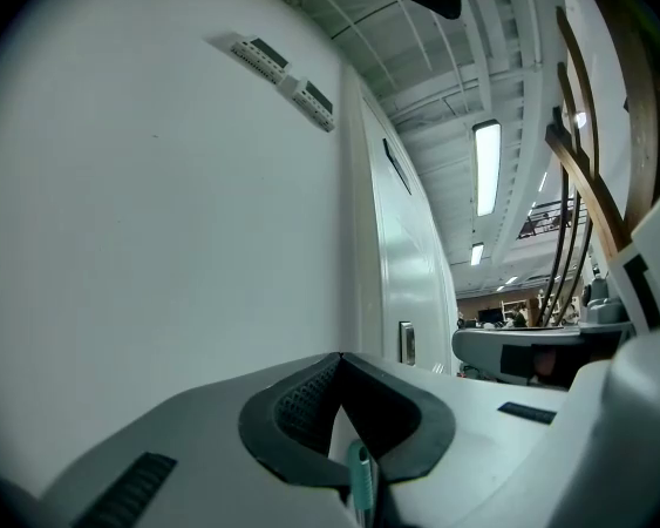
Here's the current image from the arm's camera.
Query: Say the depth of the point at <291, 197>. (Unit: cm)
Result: 17.5 centimeters.
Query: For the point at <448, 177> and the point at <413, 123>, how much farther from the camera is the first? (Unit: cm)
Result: 52.4 centimeters.
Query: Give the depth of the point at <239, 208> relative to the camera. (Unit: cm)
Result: 12.9 centimeters.
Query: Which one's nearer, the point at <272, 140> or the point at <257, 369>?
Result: The point at <257, 369>.
